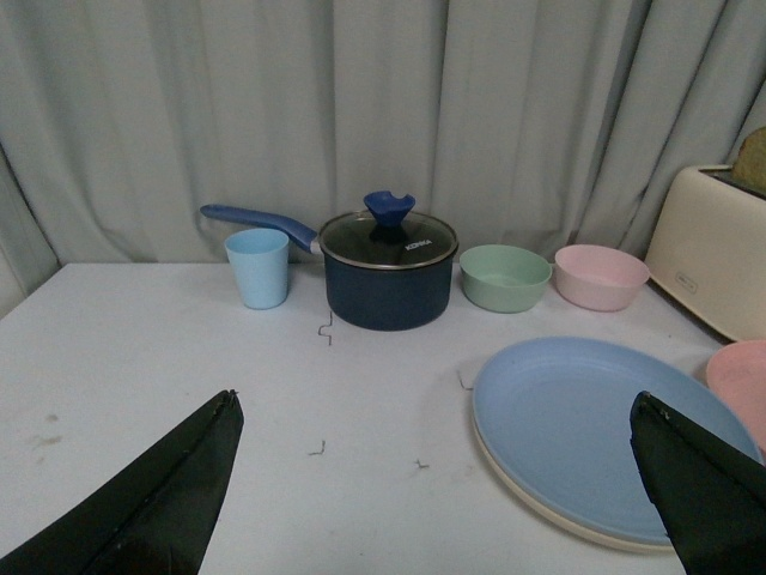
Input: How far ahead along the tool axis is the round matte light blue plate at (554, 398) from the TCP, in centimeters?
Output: 26.8 cm.
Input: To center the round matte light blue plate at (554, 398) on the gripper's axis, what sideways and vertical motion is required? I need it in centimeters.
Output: 15.6 cm to the right, 24.5 cm down.
